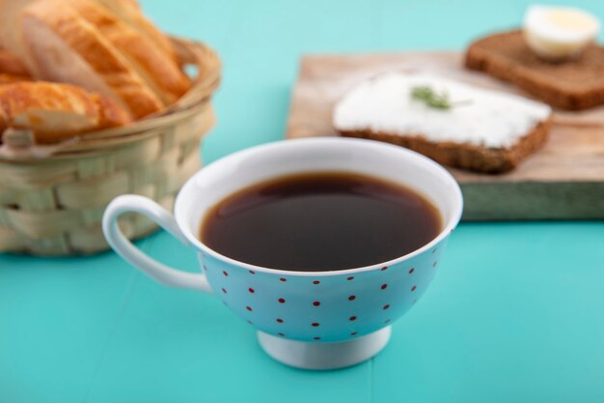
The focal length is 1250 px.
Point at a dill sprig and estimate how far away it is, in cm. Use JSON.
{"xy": [433, 98], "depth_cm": 60.2}
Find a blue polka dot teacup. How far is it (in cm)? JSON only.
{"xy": [291, 295], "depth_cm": 43.8}
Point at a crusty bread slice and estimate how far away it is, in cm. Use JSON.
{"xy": [445, 120], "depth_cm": 59.1}
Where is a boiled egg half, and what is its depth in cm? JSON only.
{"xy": [559, 31], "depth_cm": 68.0}
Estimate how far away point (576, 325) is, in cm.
50.4
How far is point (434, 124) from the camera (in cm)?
58.9
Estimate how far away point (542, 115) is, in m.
0.597
